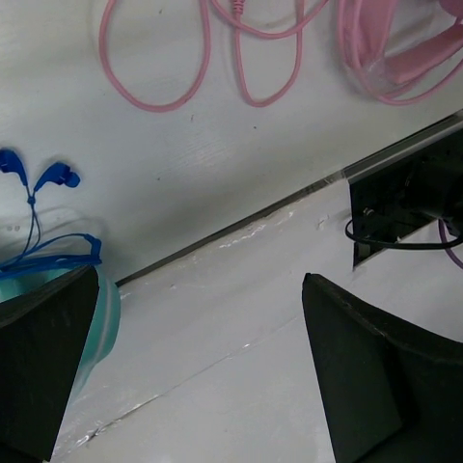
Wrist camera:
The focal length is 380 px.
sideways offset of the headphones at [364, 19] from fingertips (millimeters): right: 133
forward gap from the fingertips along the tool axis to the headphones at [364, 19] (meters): 0.265
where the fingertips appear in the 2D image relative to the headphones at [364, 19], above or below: below
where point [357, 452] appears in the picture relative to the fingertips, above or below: below
